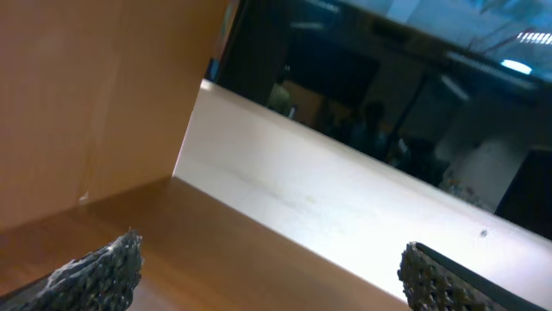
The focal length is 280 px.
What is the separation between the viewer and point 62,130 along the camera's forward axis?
1.871 ft

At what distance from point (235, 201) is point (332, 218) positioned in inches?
14.19

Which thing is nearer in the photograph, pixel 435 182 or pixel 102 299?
pixel 102 299

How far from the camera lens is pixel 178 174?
3.607 ft

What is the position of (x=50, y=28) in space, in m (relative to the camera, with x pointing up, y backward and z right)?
(0.218, -0.472, -0.385)

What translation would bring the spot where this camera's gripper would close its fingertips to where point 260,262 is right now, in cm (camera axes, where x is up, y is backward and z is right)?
(-27.5, -71.8, -4.6)

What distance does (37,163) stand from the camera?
55.1 cm

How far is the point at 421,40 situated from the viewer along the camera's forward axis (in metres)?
0.896

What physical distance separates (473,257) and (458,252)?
0.150 feet

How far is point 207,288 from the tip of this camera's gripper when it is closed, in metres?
0.623

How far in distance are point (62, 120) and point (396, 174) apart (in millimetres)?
914

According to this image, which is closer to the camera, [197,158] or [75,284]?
[75,284]

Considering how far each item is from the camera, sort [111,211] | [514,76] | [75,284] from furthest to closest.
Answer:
[514,76], [111,211], [75,284]

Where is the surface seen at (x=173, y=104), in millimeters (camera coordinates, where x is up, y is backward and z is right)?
(166, -912, -335)

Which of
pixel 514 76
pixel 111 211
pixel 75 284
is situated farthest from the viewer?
pixel 514 76

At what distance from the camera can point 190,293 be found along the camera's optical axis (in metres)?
0.603

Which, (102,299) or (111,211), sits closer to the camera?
(102,299)

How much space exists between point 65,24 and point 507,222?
124.5cm

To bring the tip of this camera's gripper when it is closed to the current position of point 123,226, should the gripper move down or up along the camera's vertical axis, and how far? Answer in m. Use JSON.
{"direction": "down", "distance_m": 0.144}

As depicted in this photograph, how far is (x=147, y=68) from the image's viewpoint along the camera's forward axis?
725mm

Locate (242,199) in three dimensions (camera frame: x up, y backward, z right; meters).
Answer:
(-0.161, -1.051, -0.126)

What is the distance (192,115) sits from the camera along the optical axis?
3.464ft

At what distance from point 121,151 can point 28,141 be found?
250 mm

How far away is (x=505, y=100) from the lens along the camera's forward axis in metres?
0.862

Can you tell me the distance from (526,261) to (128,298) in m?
1.172

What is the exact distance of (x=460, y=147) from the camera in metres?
0.896

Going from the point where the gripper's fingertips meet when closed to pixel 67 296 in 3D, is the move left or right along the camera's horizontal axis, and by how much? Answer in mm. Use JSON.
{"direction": "left", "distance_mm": 47}
